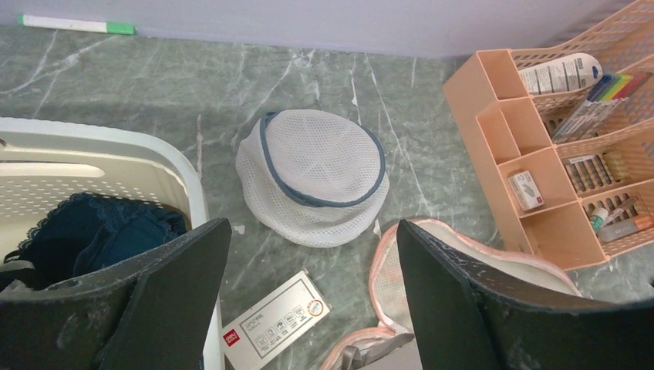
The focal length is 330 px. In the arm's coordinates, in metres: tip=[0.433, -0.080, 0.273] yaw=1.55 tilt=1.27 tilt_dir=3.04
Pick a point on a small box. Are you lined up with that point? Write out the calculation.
Small box: at (523, 185)
Going straight down, the gripper lands at: (262, 280)
Offset right in the image ≈ 0.362 m
Offset up in the image ≈ 0.142 m
Image right, in the arm's axes = (cos(yaw), sin(yaw)) = (cos(1.55), sin(1.55)) = (0.021, 1.000)
Image up, in the arm's axes = (-sin(yaw), cos(yaw)) = (-1.000, 0.021)
Move = offset right × image right + offset up × image up = 0.362 × (0.021, 1.000) + 0.142 × (-1.000, 0.021) = (-0.134, 0.365) m
Goal = tip + move = (0.433, -0.080) + (-0.134, 0.365) = (0.299, 0.285) m
Distance to move = √((-0.134)² + 0.365²) = 0.389 m
Lined up (within 0.02 m)? 0.389 ≥ 0.02, so no
